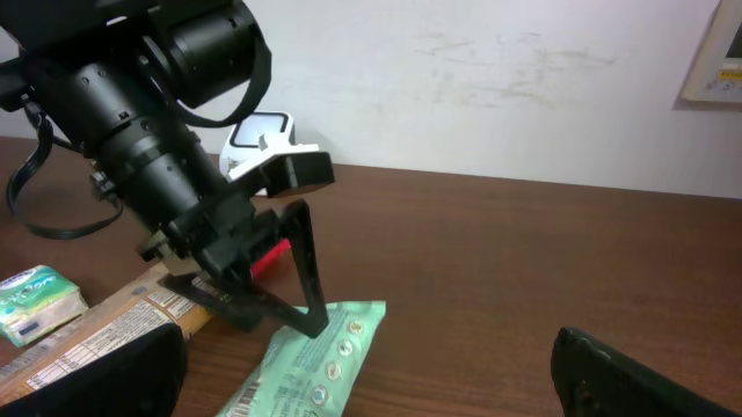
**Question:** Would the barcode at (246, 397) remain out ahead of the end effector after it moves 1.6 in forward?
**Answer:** Yes

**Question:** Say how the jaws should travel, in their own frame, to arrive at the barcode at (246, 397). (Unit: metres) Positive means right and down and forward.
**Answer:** (-0.079, 0.141, 0.096)

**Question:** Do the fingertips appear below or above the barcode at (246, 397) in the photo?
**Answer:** Above

